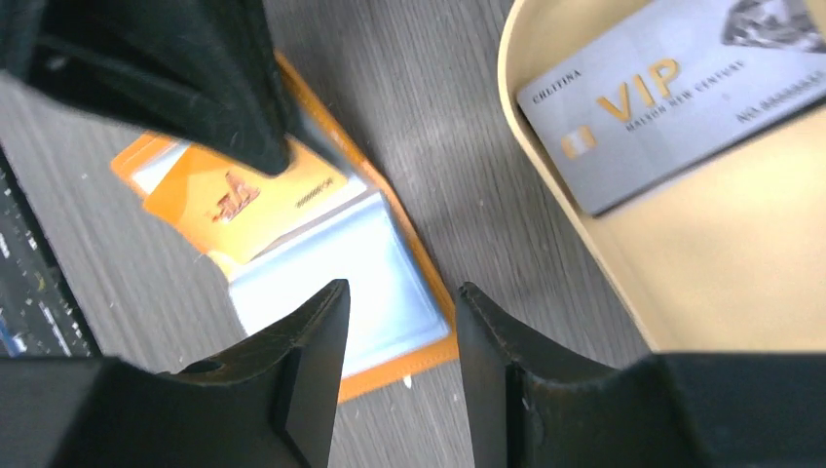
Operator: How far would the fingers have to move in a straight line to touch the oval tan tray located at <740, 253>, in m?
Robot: 0.131 metres
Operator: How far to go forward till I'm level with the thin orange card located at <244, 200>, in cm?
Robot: 4.9 centimetres
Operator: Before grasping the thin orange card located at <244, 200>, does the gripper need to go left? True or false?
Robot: true
